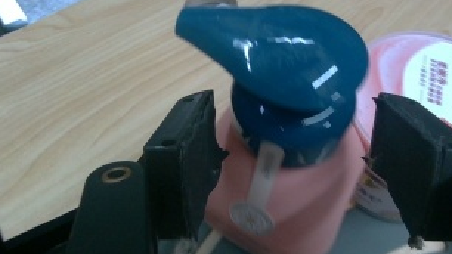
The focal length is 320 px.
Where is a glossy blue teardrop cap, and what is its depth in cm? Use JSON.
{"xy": [290, 50], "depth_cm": 7.9}
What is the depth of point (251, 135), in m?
0.09
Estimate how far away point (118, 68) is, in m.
0.26
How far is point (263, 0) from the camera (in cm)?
30.7
